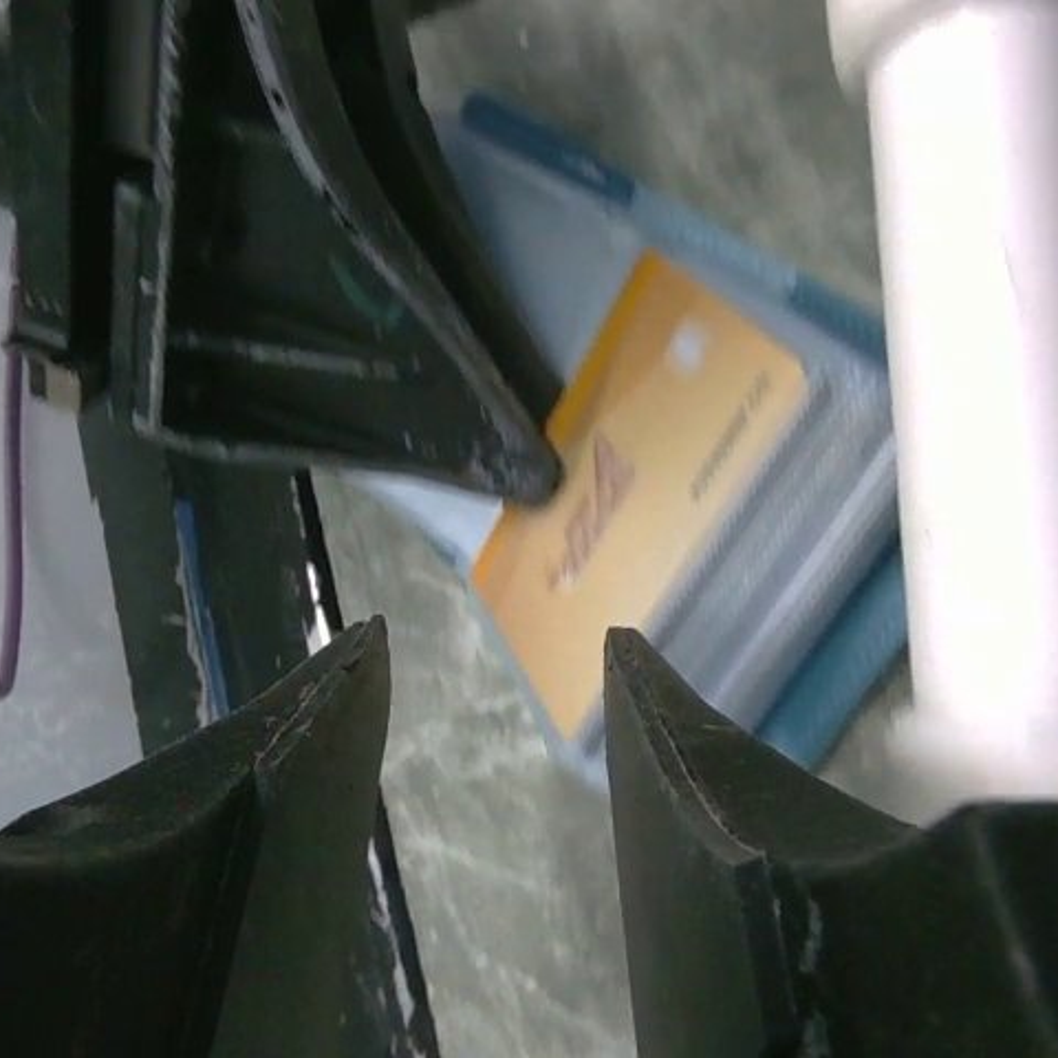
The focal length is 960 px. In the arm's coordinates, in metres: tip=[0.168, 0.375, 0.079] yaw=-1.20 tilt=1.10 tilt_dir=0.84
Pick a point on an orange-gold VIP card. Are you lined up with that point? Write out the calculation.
Orange-gold VIP card: pixel (684, 397)
Spot straight below the gripper: (716, 626)
Error right in the picture ≈ 0.007 m (measured parallel to the ground, though from here the point appears left of the landing spot)
Error up in the picture ≈ 0.043 m
Picture right, in the arm's axes = (cos(yaw), sin(yaw)) = (cos(-1.20), sin(-1.20)) = (0.362, -0.932)
Picture up, in the arm's axes = (-sin(yaw), cos(yaw)) = (0.932, 0.362)
Move = error right · picture right + error up · picture up = 0.007 · (0.362, -0.932) + 0.043 · (0.932, 0.362) = (0.043, 0.009) m
New position = tip + move = (0.168, 0.375) + (0.043, 0.009) = (0.211, 0.384) m
Distance to move = √(0.043² + 0.009²) = 0.044 m
Lined up (within 0.02 m)? 0.044 ≥ 0.02, so no
